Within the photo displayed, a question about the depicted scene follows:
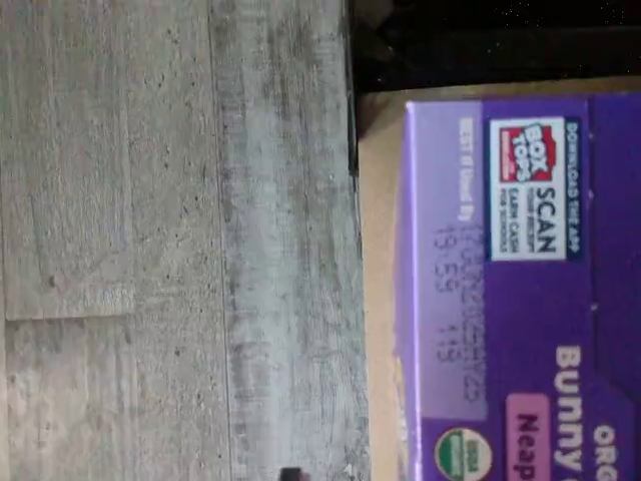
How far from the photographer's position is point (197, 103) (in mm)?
388

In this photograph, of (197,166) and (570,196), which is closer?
(570,196)

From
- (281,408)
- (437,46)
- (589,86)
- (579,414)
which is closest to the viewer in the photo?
(579,414)

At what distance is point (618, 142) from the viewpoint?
0.344 ft

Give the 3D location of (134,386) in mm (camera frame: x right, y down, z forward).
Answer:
(-123, 85, 384)

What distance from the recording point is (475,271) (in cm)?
10.6

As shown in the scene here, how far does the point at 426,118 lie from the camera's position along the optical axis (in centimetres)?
10.8

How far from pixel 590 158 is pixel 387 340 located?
0.690ft

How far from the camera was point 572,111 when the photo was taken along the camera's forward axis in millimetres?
105

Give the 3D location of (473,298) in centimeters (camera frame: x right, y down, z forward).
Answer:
(2.5, 0.8, 10.6)

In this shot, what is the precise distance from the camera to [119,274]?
387mm

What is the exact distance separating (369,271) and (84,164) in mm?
205

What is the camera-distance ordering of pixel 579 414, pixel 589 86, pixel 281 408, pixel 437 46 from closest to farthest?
pixel 579 414 < pixel 437 46 < pixel 589 86 < pixel 281 408

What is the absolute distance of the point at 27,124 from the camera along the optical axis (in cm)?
39.3

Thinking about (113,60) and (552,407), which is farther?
(113,60)

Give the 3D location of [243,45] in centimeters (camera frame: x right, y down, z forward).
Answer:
(-5.5, -13.2, 38.8)

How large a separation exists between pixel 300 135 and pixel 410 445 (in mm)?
294

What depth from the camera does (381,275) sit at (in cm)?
30.8

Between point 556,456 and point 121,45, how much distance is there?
1.227ft

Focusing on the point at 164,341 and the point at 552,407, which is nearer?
the point at 552,407

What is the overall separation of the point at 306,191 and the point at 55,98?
17.3 cm

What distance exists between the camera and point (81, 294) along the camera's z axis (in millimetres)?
387

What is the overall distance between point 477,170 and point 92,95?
1.136 ft
